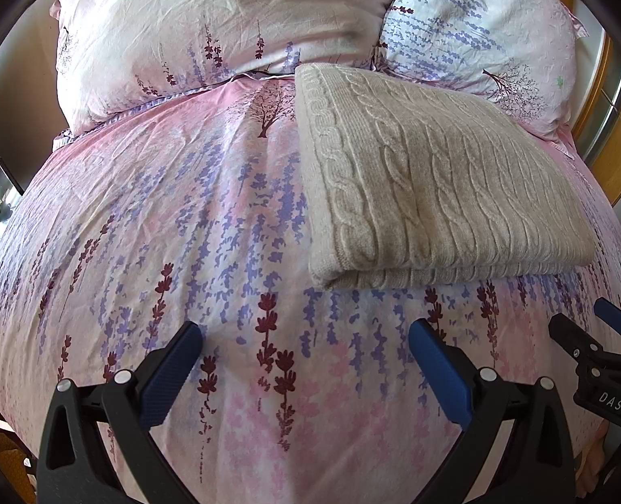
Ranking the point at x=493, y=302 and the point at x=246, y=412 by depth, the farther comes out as the point at x=493, y=302.
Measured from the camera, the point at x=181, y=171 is one hundred seventy-three millimetres away.
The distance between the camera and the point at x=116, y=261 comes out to one hundred thirty millimetres.
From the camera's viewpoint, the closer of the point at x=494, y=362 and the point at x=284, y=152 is the point at x=494, y=362.
